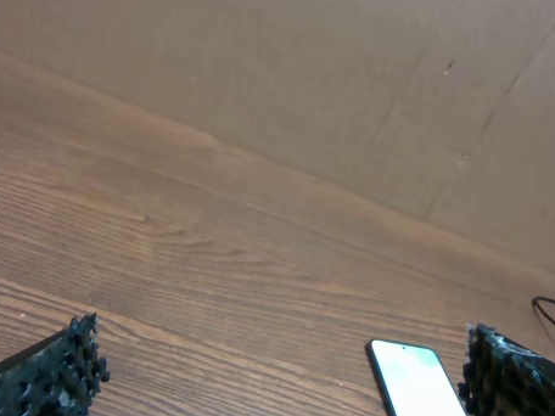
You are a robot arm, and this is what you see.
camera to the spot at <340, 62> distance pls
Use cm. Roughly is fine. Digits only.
56
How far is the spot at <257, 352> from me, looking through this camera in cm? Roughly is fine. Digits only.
31
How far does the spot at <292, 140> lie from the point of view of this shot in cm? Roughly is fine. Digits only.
62
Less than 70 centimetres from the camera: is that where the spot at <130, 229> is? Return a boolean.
true
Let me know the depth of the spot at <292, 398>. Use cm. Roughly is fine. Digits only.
29
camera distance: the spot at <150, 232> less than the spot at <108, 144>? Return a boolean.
true
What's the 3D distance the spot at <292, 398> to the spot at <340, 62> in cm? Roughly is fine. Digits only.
45
